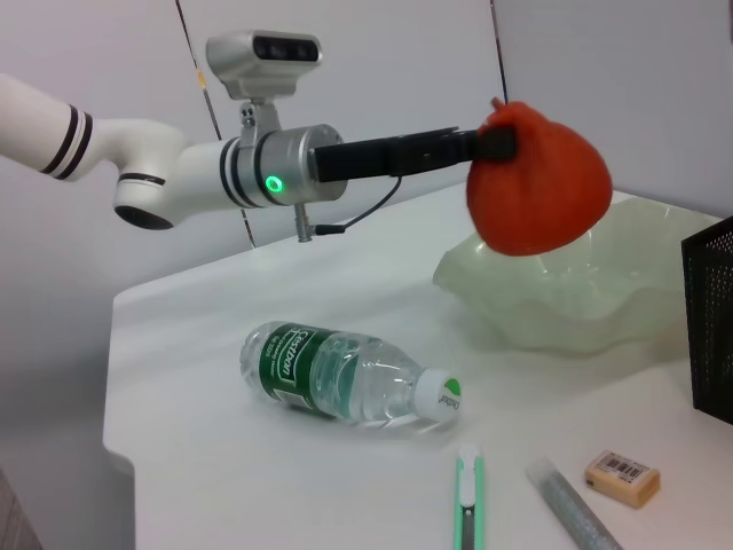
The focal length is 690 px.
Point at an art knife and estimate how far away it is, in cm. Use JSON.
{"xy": [469, 504], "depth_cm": 37.3}
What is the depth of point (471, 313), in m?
0.613
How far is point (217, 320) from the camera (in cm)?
73.5
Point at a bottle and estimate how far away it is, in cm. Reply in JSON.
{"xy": [345, 376], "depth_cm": 46.8}
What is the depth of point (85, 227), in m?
0.874
